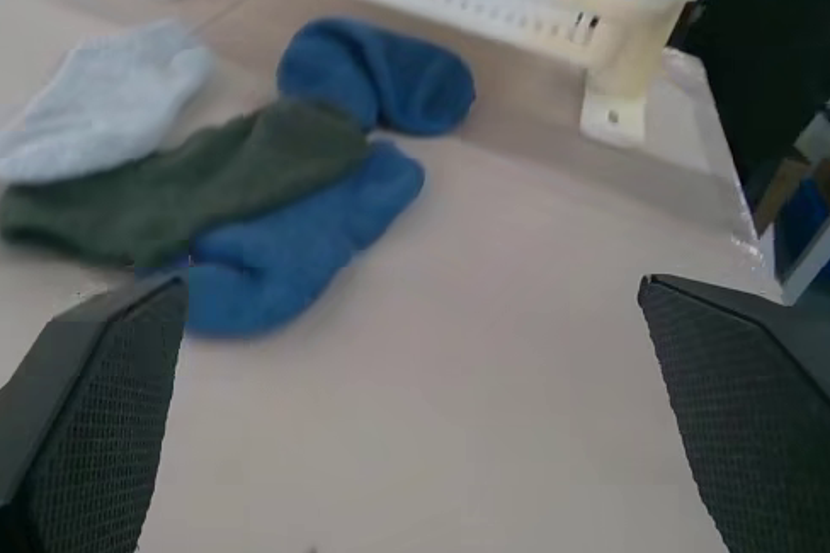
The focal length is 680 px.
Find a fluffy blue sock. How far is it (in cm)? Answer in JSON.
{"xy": [259, 273], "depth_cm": 26.5}
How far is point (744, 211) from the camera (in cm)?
40.4
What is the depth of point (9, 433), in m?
0.062
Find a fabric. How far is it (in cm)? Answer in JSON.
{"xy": [131, 215], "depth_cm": 27.9}
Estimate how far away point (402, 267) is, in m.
0.302
